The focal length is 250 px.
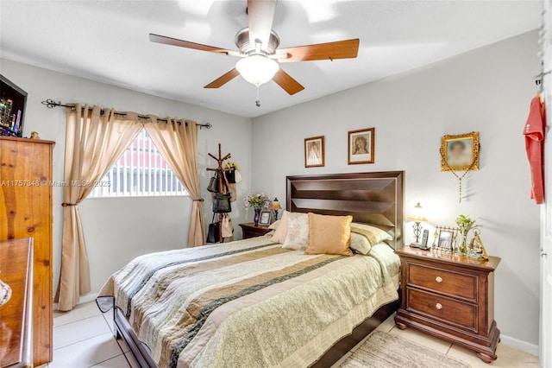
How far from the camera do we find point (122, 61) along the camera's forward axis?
2.63 metres

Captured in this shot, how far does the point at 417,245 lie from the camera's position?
2.58m

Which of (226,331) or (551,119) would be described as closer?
(226,331)

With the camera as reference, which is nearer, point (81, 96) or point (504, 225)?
point (504, 225)

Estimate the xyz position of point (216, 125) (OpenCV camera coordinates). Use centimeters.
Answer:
(-100, -99, 427)

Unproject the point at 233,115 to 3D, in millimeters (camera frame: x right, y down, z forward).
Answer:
(-769, -1234, 4539)

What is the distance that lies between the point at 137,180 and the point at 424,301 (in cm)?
369

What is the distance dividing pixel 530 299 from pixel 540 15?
2274mm

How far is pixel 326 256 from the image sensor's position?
254 centimetres

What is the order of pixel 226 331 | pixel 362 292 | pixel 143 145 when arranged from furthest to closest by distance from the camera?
pixel 143 145
pixel 362 292
pixel 226 331

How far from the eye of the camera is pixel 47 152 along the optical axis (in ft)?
6.37

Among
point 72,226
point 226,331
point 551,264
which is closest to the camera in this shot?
point 226,331

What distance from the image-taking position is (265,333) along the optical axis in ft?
4.62

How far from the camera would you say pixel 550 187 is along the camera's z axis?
1.62m

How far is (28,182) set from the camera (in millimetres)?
1854

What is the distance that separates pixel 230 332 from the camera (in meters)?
1.31

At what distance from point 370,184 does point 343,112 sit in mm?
1051

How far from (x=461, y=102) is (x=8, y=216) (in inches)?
155

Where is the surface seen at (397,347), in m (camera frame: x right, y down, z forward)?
(1.04, 1.40, 2.15)

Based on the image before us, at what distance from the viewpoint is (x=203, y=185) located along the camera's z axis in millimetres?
4086

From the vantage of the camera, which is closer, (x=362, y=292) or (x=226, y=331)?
(x=226, y=331)

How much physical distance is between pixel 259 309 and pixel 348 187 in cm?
222

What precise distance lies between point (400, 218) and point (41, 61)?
4.22 meters
